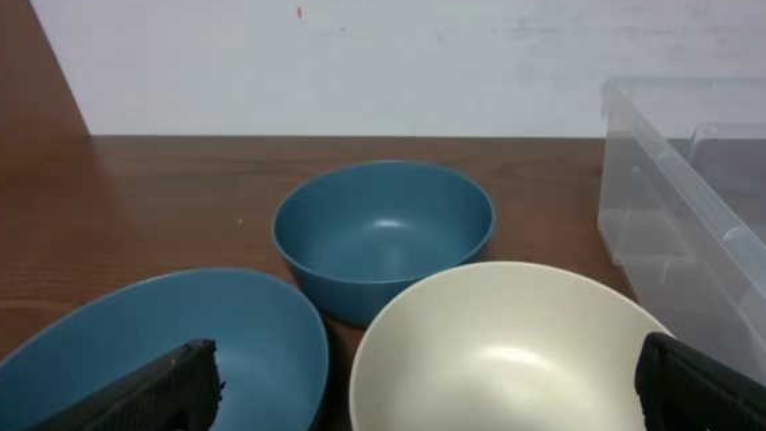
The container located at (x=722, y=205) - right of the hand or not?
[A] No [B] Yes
B

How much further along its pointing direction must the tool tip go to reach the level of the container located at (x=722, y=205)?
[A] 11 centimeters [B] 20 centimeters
A

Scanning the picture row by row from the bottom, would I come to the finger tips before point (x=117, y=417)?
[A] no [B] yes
A

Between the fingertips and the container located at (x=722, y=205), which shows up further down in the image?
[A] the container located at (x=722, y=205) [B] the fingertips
B

